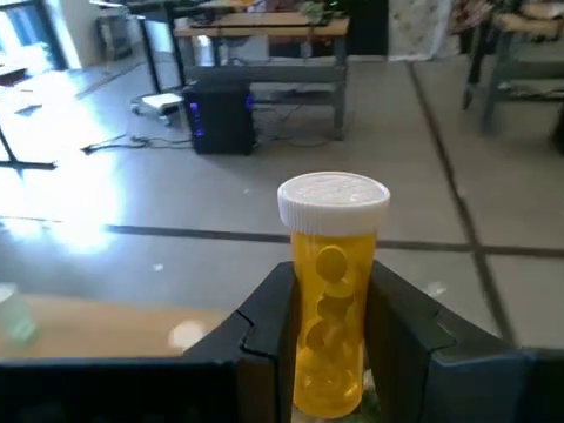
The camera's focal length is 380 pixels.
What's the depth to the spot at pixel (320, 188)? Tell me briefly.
The depth is 0.09 m.
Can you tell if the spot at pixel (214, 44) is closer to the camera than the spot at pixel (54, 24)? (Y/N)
Y
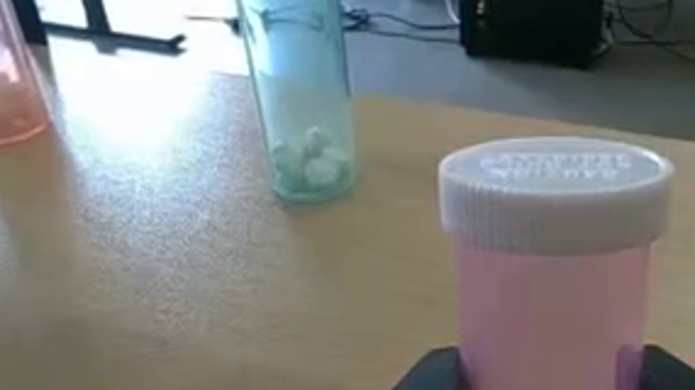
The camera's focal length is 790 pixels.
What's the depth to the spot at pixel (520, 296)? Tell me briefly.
The depth is 0.08 m.
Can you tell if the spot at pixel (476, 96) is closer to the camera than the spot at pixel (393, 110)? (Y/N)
N
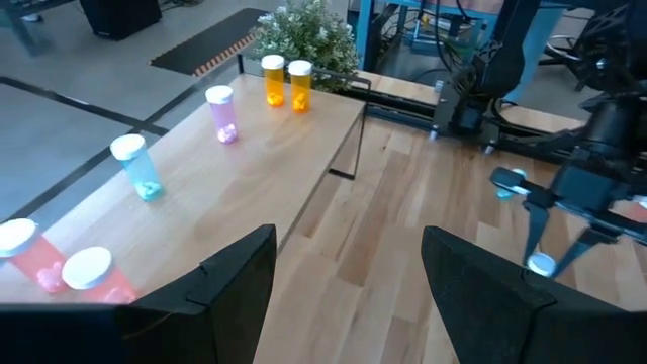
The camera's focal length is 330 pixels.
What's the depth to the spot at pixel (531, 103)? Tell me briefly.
The depth is 2.29 m.
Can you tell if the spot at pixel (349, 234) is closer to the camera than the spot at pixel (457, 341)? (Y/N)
N
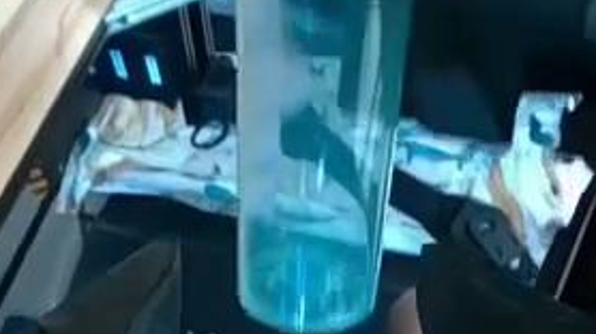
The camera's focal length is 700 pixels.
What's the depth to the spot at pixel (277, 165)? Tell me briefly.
The depth is 0.11 m.
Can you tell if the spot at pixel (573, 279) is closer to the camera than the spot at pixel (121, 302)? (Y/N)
N
